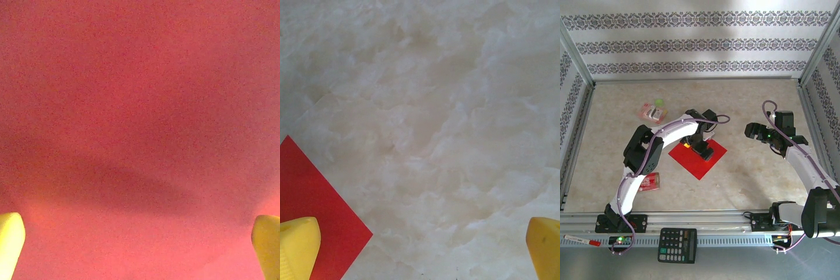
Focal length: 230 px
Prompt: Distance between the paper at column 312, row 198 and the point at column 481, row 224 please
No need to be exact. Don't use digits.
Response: twenty centimetres

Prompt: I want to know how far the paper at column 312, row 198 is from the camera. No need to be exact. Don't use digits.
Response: twenty-eight centimetres

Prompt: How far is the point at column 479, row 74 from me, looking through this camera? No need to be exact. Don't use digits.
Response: twenty-three centimetres

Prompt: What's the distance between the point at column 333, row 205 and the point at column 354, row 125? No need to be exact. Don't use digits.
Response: ten centimetres

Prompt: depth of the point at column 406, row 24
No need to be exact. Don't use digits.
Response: twenty-eight centimetres

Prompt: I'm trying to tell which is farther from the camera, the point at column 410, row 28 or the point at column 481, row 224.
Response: the point at column 410, row 28

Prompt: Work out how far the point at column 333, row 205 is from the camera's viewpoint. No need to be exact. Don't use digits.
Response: twenty-seven centimetres

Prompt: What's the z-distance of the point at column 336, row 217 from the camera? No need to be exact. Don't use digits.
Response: twenty-six centimetres

